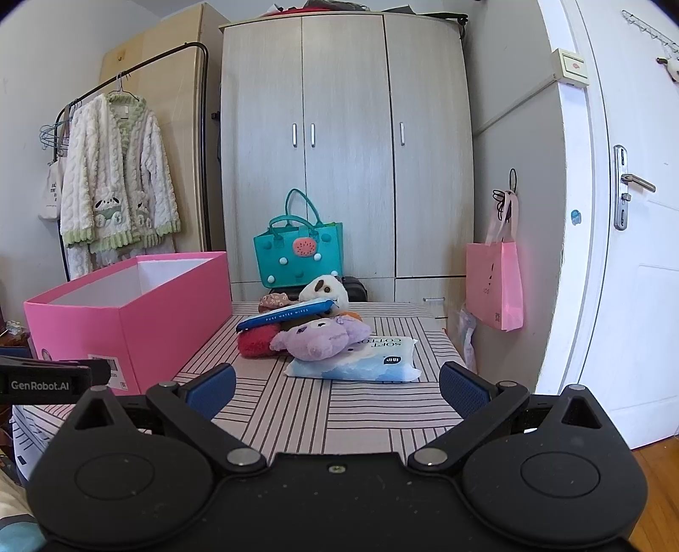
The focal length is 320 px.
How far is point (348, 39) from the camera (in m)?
1.01
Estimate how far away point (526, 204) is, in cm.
79.3
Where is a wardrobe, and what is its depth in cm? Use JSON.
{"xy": [350, 108], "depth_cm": 111.1}
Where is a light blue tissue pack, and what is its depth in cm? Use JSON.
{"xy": [380, 357], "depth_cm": 33.6}
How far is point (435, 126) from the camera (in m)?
1.13
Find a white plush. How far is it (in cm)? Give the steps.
Position in the image: (326, 286)
Opposite edges: (308, 284), (348, 304)
Span in pixels = √((348 - 308)² + (304 - 284)²) = 45 px
Actual span ≈ 6.7 cm
Distance from the camera = focal length × actual span / span in pixels = 320 × 6.7 / 45 = 47.6 cm
